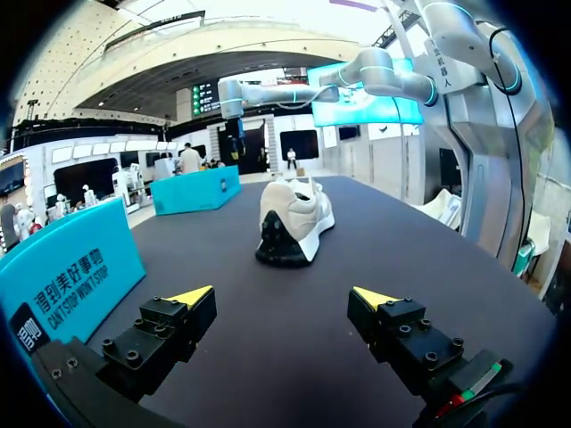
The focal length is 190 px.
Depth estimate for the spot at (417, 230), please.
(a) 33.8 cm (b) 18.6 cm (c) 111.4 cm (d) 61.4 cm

a

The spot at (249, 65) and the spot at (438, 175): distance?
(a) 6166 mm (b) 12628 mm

a

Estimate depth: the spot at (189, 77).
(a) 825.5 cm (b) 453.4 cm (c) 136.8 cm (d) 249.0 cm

b

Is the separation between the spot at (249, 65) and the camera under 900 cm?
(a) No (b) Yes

b

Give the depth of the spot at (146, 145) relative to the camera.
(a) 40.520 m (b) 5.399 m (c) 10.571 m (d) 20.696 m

b

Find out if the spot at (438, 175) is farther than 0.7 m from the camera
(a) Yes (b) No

a

